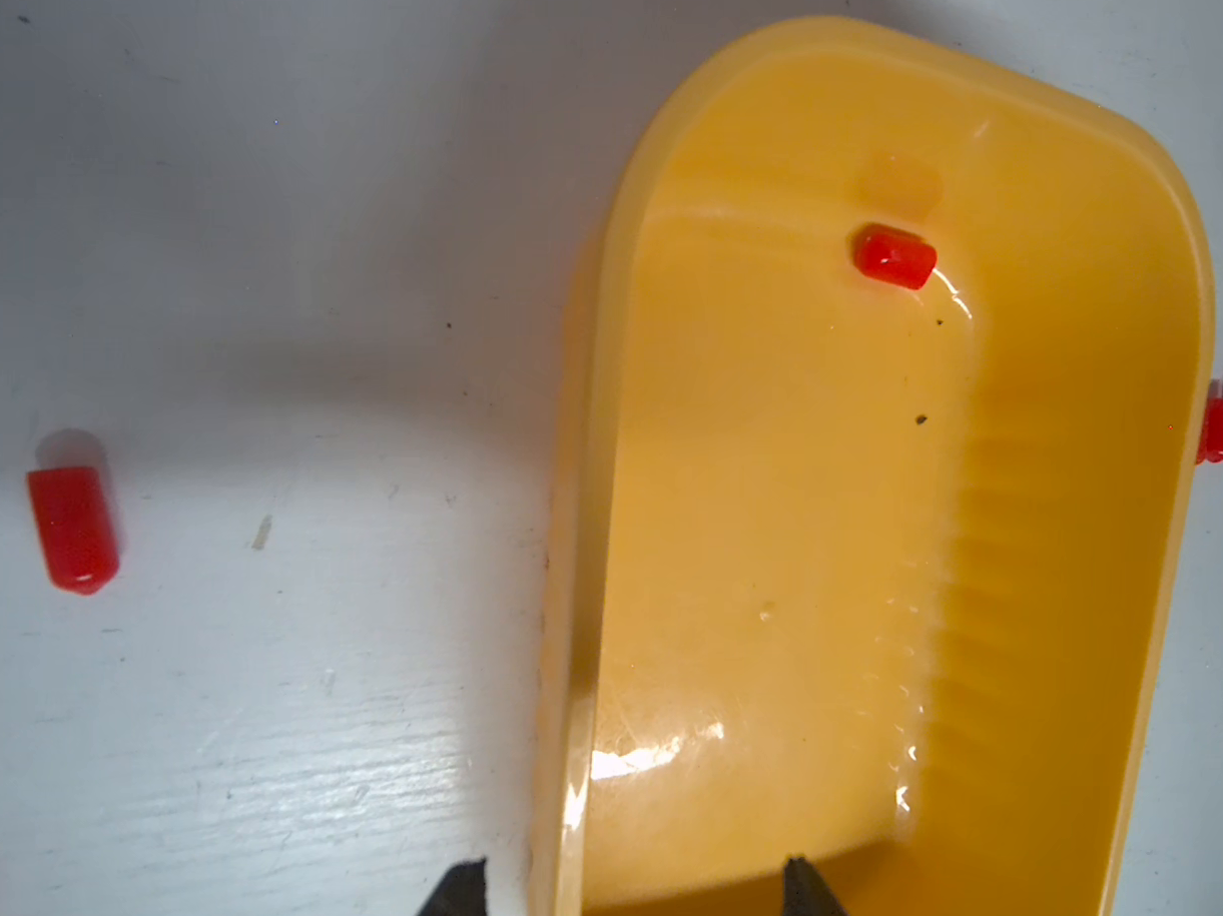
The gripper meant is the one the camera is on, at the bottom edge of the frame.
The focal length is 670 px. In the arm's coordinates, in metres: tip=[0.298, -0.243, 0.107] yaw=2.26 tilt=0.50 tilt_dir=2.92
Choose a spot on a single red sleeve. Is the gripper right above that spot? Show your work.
Single red sleeve: pixel (894, 257)
Where the gripper would land: (574, 786)
Error right in the picture ≈ 0.115 m
Error up in the picture ≈ 0.100 m
Picture right, in the arm's axes = (cos(yaw), sin(yaw)) = (cos(2.26), sin(2.26)) = (-0.636, 0.772)
Picture up, in the arm's axes = (-sin(yaw), cos(yaw)) = (-0.772, -0.636)
Move = error right × picture right + error up × picture up = 0.115 × (-0.636, 0.772) + 0.100 × (-0.772, -0.636) = (-0.150, 0.025) m
Goal = tip + move = (0.298, -0.243) + (-0.150, 0.025) = (0.148, -0.218) m
Distance to move = √((-0.150)² + 0.025²) = 0.152 m
Lined up (within 0.02 m)? 0.152 ≥ 0.02, so no
